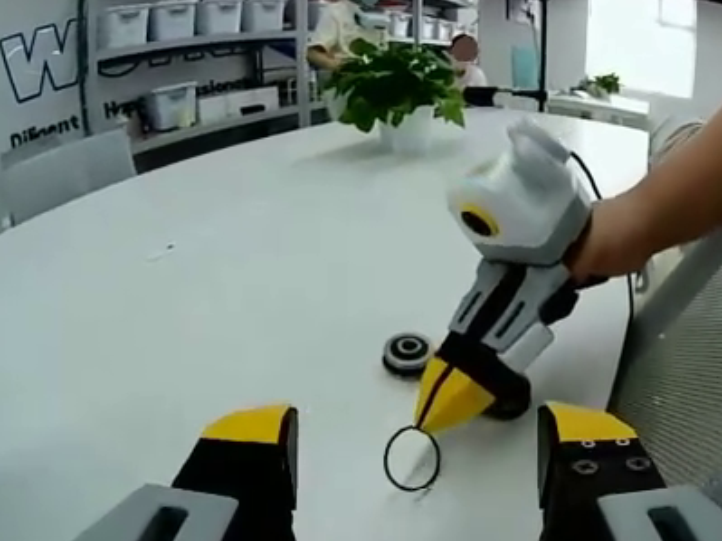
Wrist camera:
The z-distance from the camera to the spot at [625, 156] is 89 cm.
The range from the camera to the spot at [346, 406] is 29 cm.
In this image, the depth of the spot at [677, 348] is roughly 25 cm.
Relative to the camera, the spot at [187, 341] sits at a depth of 37 cm.
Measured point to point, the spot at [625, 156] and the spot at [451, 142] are 53 cm apart.
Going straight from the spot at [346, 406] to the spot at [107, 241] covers 57 cm.
